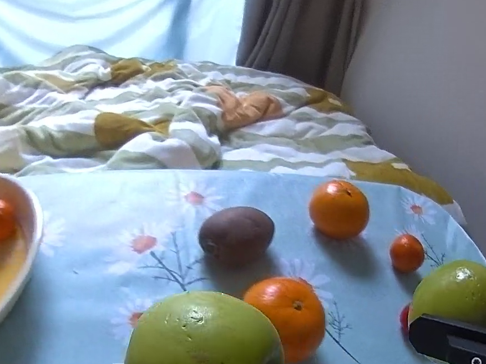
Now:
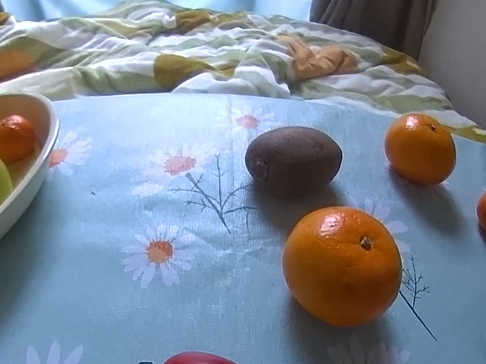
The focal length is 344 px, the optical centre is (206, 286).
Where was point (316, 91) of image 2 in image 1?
[244, 140]
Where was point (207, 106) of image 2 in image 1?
[158, 185]
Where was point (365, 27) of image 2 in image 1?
[289, 66]
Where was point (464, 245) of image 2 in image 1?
[379, 284]
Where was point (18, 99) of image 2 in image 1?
out of view
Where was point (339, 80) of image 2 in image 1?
[265, 126]
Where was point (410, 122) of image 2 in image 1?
[329, 190]
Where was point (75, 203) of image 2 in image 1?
[62, 282]
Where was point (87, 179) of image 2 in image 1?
[67, 260]
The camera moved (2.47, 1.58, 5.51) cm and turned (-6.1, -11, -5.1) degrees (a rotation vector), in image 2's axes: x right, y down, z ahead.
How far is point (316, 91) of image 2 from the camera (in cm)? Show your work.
In image 1: (244, 140)
Lens distortion: too large to triangulate
Depth by eye ≈ 64.9 cm
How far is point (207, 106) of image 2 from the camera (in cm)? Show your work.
In image 1: (158, 185)
Lens distortion: too large to triangulate
Depth by eye ≈ 26.3 cm
